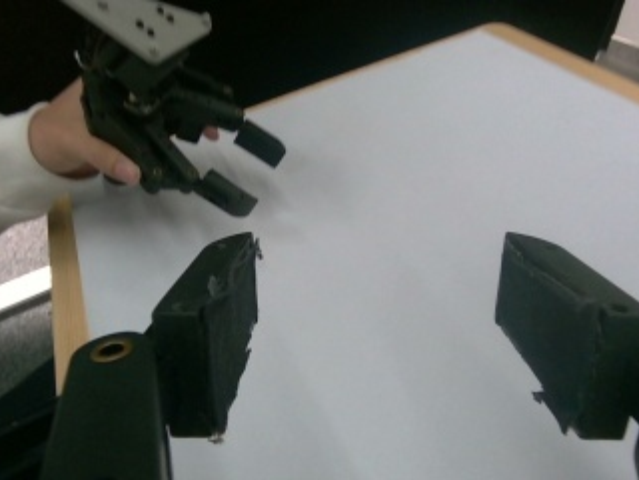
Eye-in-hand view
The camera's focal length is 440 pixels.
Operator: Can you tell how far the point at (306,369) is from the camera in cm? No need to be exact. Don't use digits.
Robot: twenty-six centimetres
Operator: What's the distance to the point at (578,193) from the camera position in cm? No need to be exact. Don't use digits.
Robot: thirty-three centimetres
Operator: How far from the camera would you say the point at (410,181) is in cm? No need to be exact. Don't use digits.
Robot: thirty-six centimetres
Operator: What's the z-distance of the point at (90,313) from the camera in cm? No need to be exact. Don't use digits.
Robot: thirty-one centimetres
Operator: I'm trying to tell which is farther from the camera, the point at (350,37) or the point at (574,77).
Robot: the point at (350,37)
